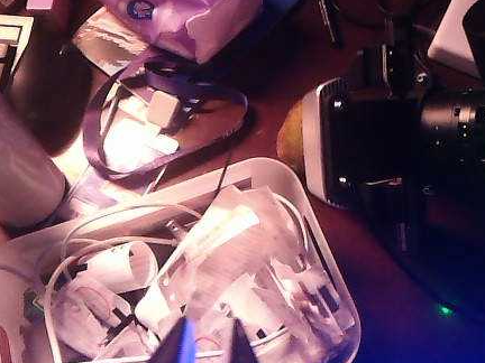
How much more forward travel do the fingers need to be level with the blue lanyard at (165, 110)? A rough figure will do.
about 13 inches

How much more forward travel do the fingers need to be level with the box at (261, 173)? A rough figure will do.
about 10 inches

How much more forward travel do the fingers need to be level with the kiwi at (289, 146)? A rough figure will do.
about 11 inches

